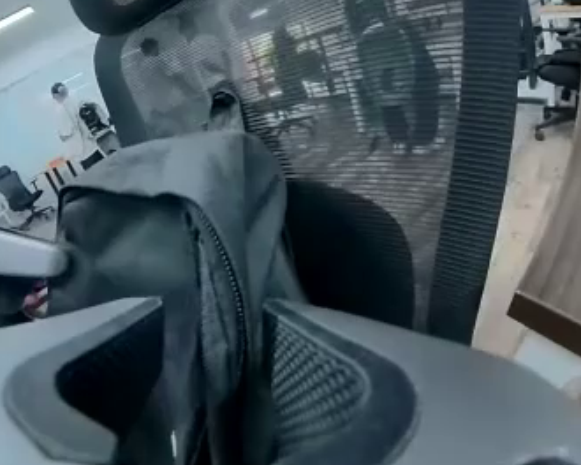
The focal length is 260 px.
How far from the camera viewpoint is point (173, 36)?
0.783 feet

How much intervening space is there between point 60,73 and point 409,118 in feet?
15.881

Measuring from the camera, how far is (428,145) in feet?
0.648

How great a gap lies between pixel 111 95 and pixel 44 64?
4.573 m

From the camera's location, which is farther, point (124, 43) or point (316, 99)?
point (124, 43)

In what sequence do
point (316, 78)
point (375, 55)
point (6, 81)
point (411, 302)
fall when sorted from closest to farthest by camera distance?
point (375, 55) < point (316, 78) < point (411, 302) < point (6, 81)

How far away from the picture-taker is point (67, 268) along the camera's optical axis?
0.166 m

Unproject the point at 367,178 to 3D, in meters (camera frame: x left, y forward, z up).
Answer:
(-0.068, 0.236, 0.045)

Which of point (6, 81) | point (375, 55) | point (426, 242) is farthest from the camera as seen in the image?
point (6, 81)

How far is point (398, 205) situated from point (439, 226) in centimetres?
3.8

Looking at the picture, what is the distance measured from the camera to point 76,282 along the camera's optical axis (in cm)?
16.8

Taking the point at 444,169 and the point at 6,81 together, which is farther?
the point at 6,81

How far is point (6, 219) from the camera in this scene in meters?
2.782

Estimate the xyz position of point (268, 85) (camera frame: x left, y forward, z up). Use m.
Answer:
(0.016, 0.230, 0.139)

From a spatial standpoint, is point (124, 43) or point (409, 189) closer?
point (409, 189)

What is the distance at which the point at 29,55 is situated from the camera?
216.2 cm

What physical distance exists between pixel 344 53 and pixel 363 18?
0.104ft

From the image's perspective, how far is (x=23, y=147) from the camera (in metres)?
2.697

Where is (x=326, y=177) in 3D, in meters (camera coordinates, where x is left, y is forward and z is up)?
(-0.035, 0.253, 0.051)

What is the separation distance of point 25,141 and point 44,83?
102.5 cm

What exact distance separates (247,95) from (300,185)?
107 mm

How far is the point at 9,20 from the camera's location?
1.390m

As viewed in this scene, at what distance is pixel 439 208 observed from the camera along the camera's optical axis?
21.7 cm
